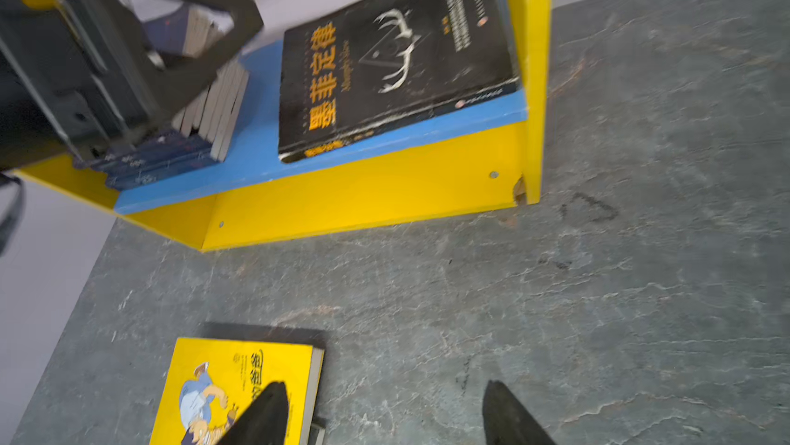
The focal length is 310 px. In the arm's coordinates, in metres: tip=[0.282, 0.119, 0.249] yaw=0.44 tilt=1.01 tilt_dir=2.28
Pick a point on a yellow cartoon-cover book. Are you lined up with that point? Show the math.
Yellow cartoon-cover book: at (222, 401)
Where the gripper would land if lowered straight down: (481, 398)
Gap right in the image: about -0.289 m
Gap up in the image: about -0.001 m
Image right, in the arm's axes = (cos(yaw), sin(yaw)) = (cos(0.44), sin(0.44)) = (0.905, 0.426)
Image up, in the arm's axes = (-sin(yaw), cos(yaw)) = (-0.426, 0.905)
Move = gap right * image right + gap up * image up = -0.289 * (0.905, 0.426) + (-0.001) * (-0.426, 0.905) = (-0.261, -0.124) m
New position = tip + move = (0.282, 0.119) + (-0.261, -0.124) = (0.021, -0.005) m
Distance to move = sqrt((-0.261)^2 + (-0.124)^2) = 0.289 m
Lined up (within 0.02 m)? 0.289 >= 0.02, so no
